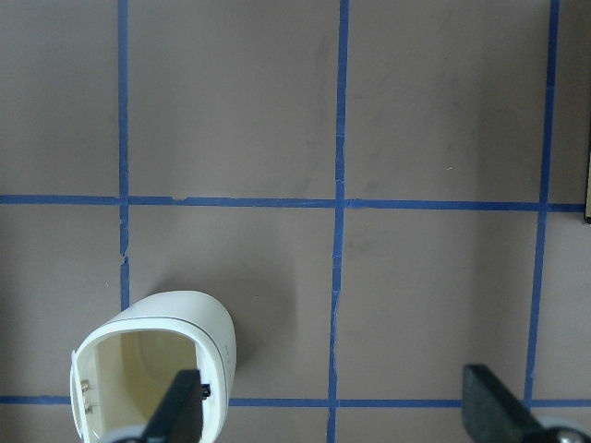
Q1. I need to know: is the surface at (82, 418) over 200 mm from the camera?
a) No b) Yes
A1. b

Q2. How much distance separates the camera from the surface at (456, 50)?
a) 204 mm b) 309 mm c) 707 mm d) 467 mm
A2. d

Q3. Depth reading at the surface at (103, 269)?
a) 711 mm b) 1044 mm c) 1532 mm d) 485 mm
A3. d

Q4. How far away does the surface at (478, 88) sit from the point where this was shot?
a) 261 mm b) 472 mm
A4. b

